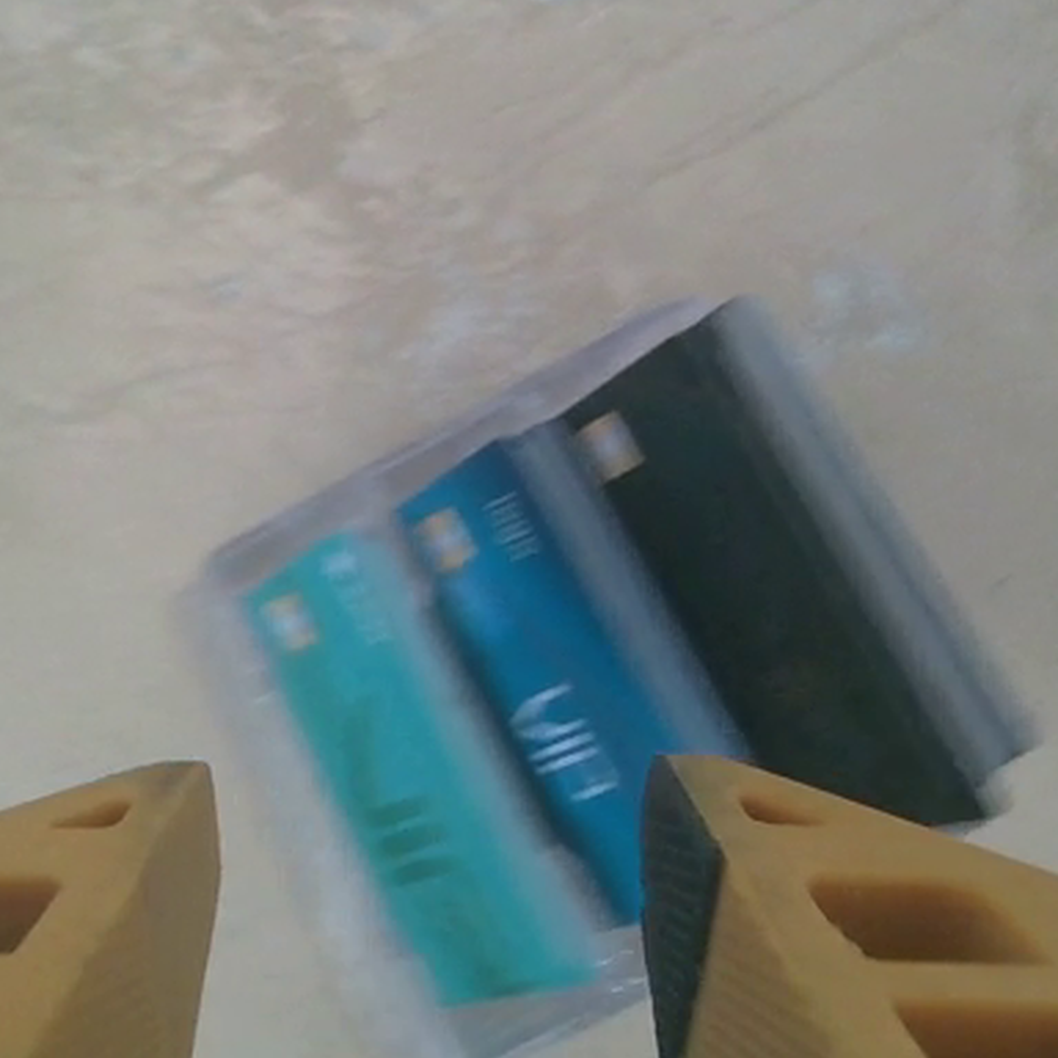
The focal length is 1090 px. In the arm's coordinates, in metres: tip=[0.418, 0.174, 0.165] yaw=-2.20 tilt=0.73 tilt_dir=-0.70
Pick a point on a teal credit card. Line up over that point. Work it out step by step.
Teal credit card: pixel (450, 852)
Where the gripper would land: (402, 755)
Error right in the image ~ 0.009 m
Error up in the image ~ -0.017 m
Image right, in the arm's axes = (cos(yaw), sin(yaw)) = (cos(-2.20), sin(-2.20)) = (-0.589, -0.808)
Image up, in the arm's axes = (-sin(yaw), cos(yaw)) = (0.808, -0.589)
Move = error right * image right + error up * image up = 0.009 * (-0.589, -0.808) + (-0.017) * (0.808, -0.589) = (-0.019, 0.003) m
Goal = tip + move = (0.418, 0.174) + (-0.019, 0.003) = (0.399, 0.177) m
Distance to move = sqrt((-0.019)**2 + 0.003**2) = 0.019 m
Lined up already (within 0.02 m)? 0.019 < 0.02, so yes
